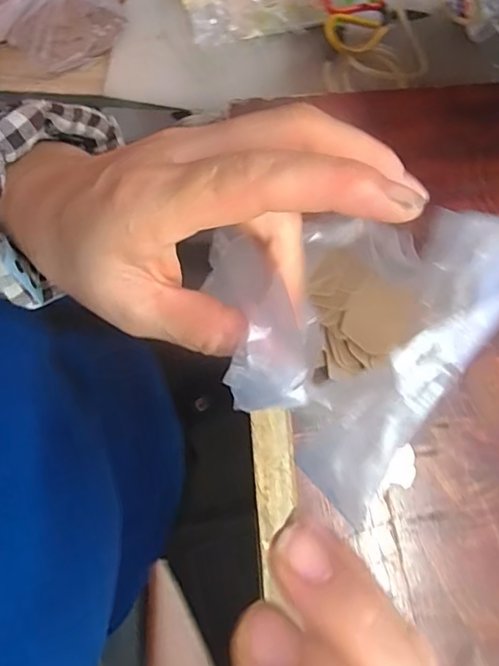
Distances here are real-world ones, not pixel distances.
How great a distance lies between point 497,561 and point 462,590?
0.118ft

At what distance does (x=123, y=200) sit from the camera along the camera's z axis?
0.465 ft

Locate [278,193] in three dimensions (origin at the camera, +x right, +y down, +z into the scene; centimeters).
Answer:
(0.7, -3.9, 12.3)

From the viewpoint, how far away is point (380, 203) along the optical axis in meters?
0.119

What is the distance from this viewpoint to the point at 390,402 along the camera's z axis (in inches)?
5.71

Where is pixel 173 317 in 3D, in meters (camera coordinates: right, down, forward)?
(-0.026, -0.010, 0.171)

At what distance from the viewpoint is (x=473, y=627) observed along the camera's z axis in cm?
45.1

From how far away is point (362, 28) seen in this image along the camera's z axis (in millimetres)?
613

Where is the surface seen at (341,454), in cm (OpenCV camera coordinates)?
(2.7, 3.0, 15.7)

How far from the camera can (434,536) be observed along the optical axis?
0.449 m

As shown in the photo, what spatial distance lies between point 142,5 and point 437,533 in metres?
0.760

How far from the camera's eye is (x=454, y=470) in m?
0.450

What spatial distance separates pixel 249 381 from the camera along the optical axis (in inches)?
6.29

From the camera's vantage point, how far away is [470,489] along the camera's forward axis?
1.478ft
